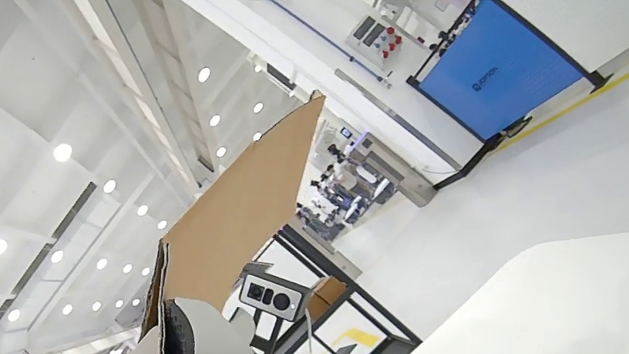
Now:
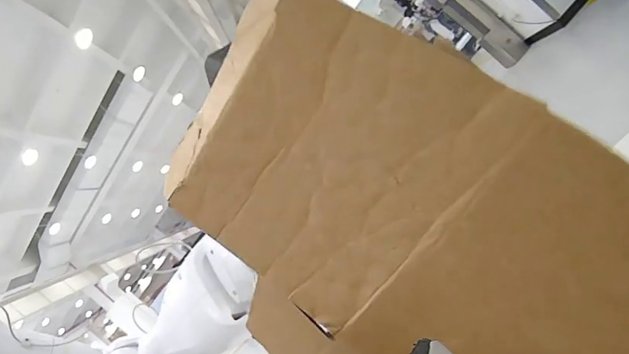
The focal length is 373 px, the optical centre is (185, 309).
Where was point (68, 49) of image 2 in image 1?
[47, 159]
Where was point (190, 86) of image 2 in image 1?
[154, 201]
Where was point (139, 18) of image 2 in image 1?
[115, 141]
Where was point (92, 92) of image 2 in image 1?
[66, 196]
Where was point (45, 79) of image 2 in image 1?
[23, 181]
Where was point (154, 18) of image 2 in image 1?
[128, 142]
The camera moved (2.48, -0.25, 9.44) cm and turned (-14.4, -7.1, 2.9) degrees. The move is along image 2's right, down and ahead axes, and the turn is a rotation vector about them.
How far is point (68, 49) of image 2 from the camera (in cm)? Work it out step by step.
In image 1: (47, 159)
Lens distortion: small
Without the rotation = (47, 159) rotated by (14.4, 7.1, -2.9) degrees = (71, 52)
Disparity in x = 71 - 68 = 3 px, too small to triangulate
Depth ~ 338.1 cm
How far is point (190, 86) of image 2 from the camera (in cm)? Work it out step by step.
In image 1: (154, 201)
Lens distortion: small
Without the rotation = (154, 201) rotated by (14.4, 7.1, -2.9) degrees = (191, 90)
Disparity in y = 90 - 86 = 4 px, too small to triangulate
Depth ~ 472.8 cm
